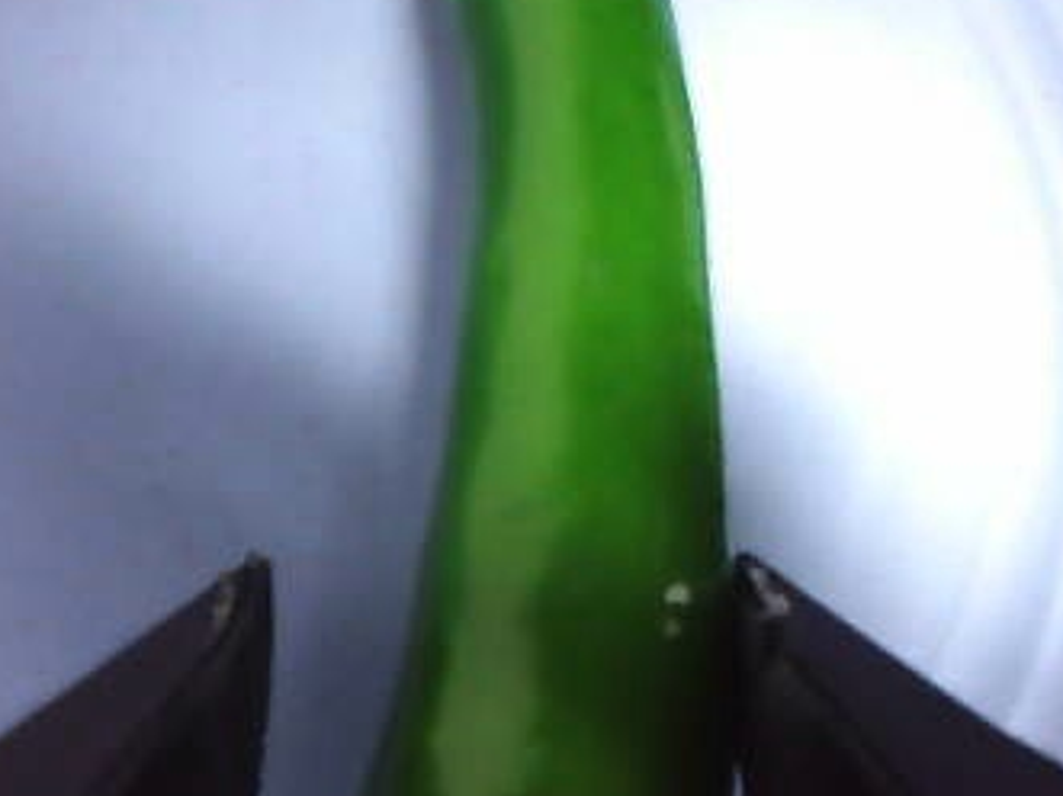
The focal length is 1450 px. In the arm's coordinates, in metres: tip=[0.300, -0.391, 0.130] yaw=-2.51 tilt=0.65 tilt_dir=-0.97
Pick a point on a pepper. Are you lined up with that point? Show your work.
Pepper: pixel (557, 473)
Spot straight below the gripper: (498, 607)
Offset right in the picture ≈ 0.005 m
Offset up in the picture ≈ 0.011 m
Picture right, in the arm's axes = (cos(yaw), sin(yaw)) = (cos(-2.51), sin(-2.51)) = (-0.807, -0.590)
Picture up, in the arm's axes = (-sin(yaw), cos(yaw)) = (0.590, -0.807)
Move = offset right × picture right + offset up × picture up = 0.005 × (-0.807, -0.590) + 0.011 × (0.590, -0.807) = (0.002, -0.012) m
Goal = tip + move = (0.300, -0.391) + (0.002, -0.012) = (0.302, -0.403) m
Distance to move = √(0.002² + (-0.012)²) = 0.012 m
Lined up (within 0.02 m)? 0.012 < 0.02, so yes
